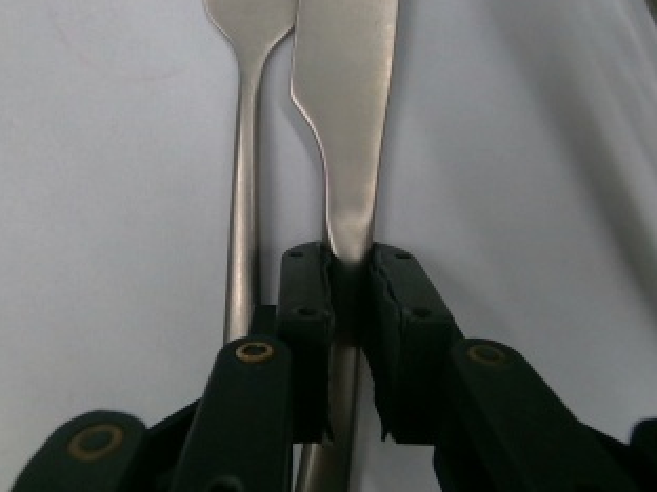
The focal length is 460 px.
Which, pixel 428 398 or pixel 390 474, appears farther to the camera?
pixel 390 474

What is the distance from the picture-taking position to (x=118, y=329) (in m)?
0.106

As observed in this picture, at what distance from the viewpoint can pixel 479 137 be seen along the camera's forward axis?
0.104 meters

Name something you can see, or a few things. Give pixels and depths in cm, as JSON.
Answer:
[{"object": "steel fork", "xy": [247, 152], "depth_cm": 10.0}, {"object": "steel knife", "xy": [348, 97], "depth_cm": 8.3}]

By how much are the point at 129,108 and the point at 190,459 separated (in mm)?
79

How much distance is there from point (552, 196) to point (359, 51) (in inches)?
2.24

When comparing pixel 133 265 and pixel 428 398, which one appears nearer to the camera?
pixel 428 398

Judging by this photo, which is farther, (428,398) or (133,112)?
(133,112)

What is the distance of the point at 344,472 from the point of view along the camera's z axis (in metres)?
0.102

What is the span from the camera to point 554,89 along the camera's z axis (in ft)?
0.338

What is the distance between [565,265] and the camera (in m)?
0.110

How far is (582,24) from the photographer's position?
10.1 centimetres

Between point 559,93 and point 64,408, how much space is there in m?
0.137

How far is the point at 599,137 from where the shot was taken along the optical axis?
0.346ft

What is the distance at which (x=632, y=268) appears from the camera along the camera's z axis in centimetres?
11.1

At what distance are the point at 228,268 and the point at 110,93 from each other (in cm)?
4.6

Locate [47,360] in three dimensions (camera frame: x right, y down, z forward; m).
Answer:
(-0.068, 0.028, 0.106)

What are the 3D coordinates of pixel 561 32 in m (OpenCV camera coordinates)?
(0.050, -0.046, 0.101)
